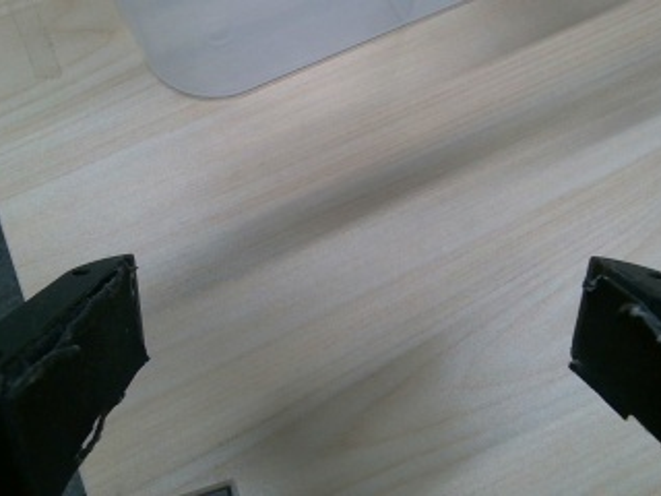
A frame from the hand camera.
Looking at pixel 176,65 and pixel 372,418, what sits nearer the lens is pixel 372,418.
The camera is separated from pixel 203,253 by 6 inches.
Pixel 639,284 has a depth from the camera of 3 inches.
